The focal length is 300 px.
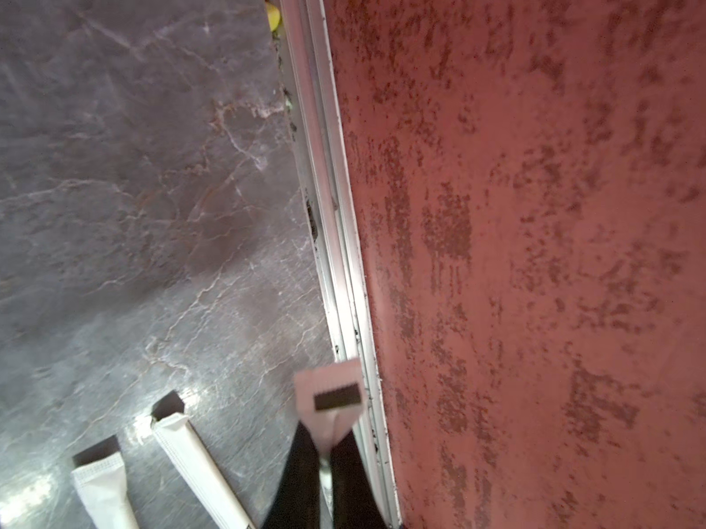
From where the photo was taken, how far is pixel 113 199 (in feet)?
0.30

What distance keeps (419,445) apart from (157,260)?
0.911 ft

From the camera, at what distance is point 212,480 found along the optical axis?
13.6 cm

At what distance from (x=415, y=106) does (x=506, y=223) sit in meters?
0.07

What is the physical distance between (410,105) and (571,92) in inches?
2.90

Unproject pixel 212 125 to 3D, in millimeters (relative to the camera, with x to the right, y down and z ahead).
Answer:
(-54, -50, 109)

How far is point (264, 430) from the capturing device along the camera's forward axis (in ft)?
0.50

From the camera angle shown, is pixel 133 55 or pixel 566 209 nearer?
pixel 133 55

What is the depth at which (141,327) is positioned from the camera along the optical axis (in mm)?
105

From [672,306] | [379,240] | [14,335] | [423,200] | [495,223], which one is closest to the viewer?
[14,335]

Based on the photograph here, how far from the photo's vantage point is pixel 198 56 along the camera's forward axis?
4.00 inches

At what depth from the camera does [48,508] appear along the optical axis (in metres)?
0.10

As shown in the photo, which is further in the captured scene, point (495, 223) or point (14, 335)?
point (495, 223)

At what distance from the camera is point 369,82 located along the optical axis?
180 mm

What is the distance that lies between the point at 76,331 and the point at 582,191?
193 millimetres

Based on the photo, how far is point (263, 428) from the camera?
15.2 cm

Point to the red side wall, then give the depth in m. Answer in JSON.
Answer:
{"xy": [551, 274], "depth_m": 0.146}

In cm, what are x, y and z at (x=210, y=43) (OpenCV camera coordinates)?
(-5.2, -7.6, 10.3)
